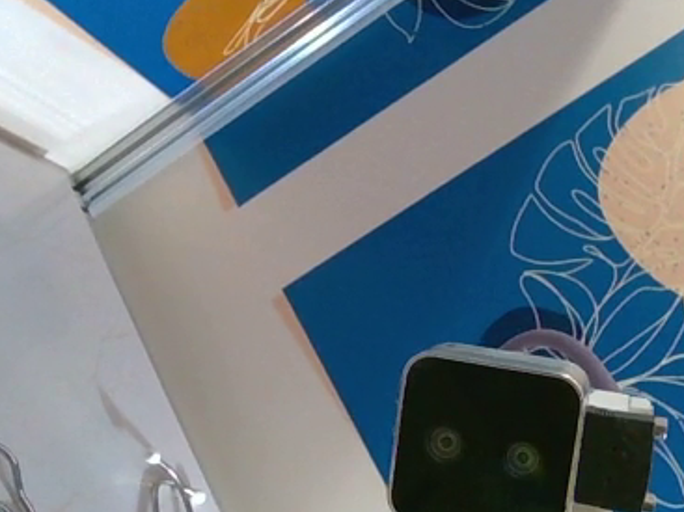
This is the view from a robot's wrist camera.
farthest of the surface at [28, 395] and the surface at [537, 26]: The surface at [537, 26]
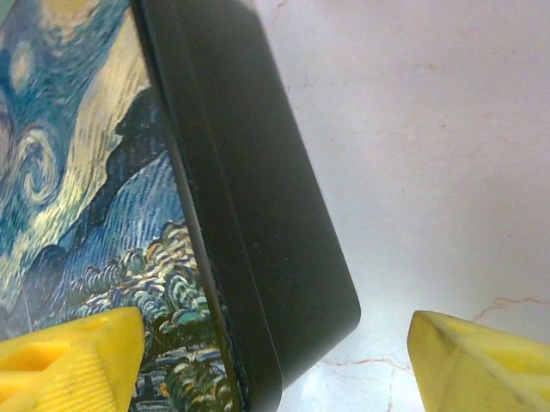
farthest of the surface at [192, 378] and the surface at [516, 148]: The surface at [516, 148]
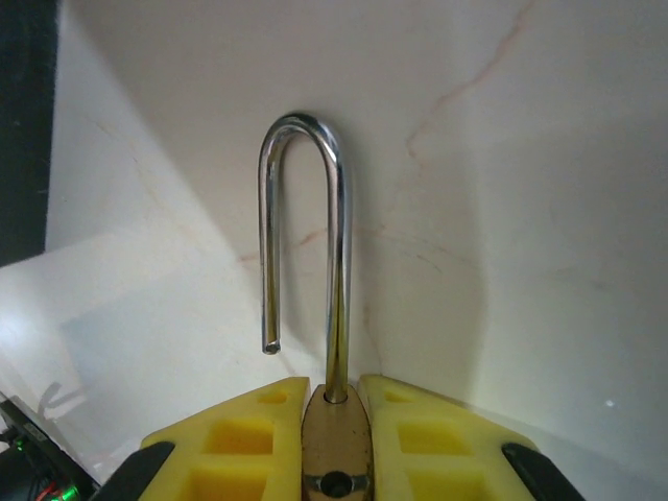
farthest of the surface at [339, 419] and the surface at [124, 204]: The surface at [124, 204]
